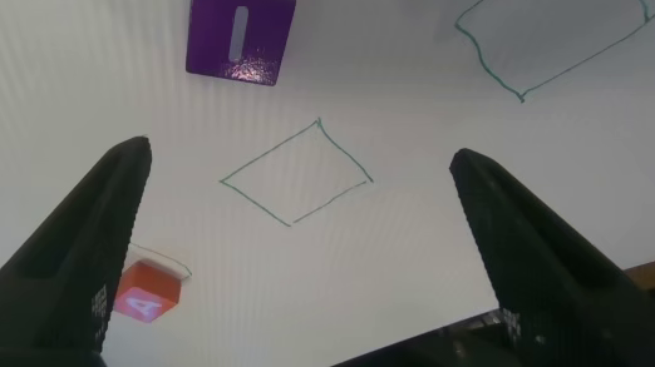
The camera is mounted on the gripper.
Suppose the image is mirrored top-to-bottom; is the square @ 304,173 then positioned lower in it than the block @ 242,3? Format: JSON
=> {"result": "no"}
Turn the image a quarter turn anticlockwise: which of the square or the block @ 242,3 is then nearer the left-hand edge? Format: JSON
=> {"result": "the block"}
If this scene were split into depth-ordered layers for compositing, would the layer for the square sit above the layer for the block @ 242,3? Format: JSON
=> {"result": "no"}
